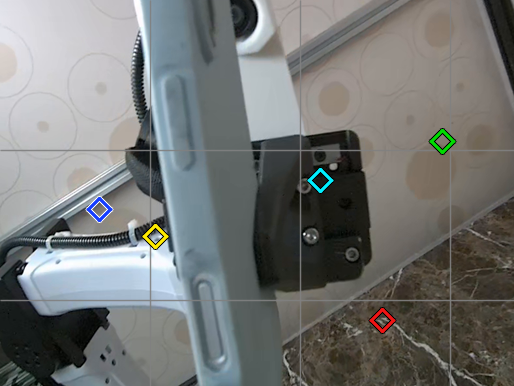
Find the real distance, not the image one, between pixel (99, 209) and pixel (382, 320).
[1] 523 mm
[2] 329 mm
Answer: 1
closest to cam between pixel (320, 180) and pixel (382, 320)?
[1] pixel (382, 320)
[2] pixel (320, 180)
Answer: 2
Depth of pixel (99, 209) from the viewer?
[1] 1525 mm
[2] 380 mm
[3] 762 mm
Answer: 3
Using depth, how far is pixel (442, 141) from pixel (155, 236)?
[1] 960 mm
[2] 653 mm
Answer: 2
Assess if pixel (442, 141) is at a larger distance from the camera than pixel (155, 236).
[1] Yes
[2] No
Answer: 1
